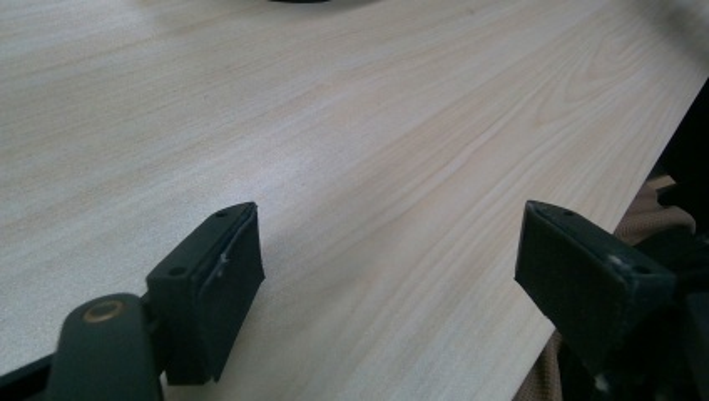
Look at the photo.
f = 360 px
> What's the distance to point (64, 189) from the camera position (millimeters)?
109 millimeters
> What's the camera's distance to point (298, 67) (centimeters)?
15.9 centimeters
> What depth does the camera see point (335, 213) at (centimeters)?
14.0 centimeters
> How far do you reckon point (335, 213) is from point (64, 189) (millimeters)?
87 millimeters
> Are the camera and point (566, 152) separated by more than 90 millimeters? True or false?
true
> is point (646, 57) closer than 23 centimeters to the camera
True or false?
false
